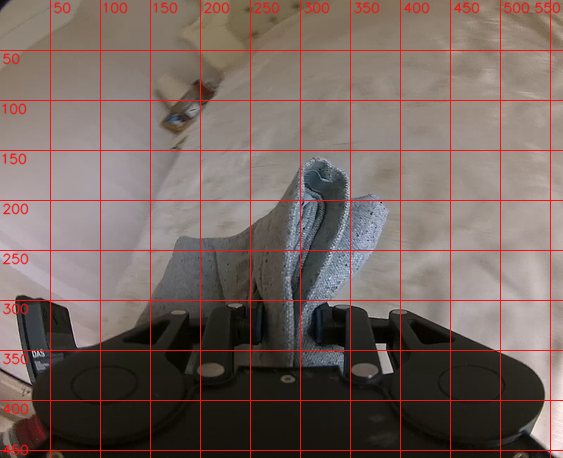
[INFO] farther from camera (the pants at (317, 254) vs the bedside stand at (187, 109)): bedside stand
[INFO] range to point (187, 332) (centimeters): 8.1
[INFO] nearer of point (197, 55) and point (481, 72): point (481, 72)
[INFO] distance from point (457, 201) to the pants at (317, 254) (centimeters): 23.3
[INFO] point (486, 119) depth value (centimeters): 25.9
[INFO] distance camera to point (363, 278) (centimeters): 29.4
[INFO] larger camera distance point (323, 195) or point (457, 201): point (457, 201)
